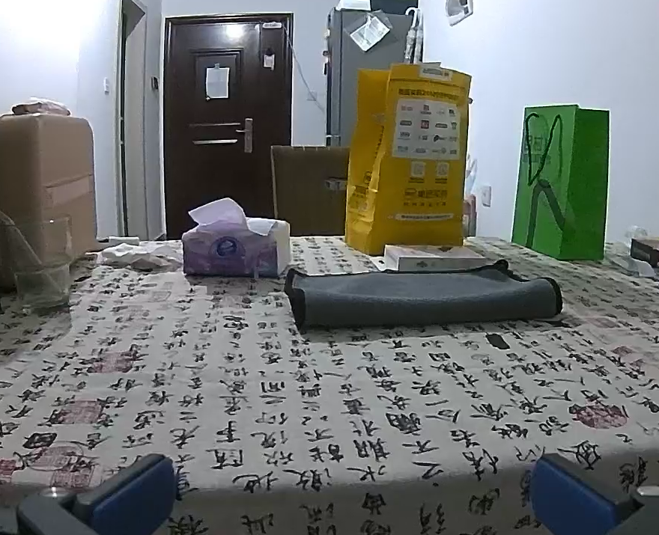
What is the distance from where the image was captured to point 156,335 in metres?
0.519

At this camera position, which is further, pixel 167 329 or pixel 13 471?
pixel 167 329

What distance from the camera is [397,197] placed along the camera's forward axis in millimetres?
863

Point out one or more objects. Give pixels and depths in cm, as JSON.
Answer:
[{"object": "yellow bag", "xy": [407, 159], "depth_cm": 84.7}]

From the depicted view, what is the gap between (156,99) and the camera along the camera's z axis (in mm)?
4675

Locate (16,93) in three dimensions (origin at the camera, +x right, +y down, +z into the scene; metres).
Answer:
(-1.757, -1.011, 2.690)

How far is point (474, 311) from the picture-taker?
56.0 cm

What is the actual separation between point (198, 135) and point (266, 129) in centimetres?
62.0

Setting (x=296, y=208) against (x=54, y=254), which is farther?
(x=296, y=208)

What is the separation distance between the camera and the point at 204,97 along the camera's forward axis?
4797 mm

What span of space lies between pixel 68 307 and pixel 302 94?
450.4 cm

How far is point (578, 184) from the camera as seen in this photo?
872 mm

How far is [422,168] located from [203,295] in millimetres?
402

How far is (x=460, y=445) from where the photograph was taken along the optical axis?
0.325m

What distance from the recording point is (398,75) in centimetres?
82.7

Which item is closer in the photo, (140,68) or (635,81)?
(635,81)

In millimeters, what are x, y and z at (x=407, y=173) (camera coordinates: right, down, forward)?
(118, -147, 853)

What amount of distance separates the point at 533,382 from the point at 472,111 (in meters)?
2.269
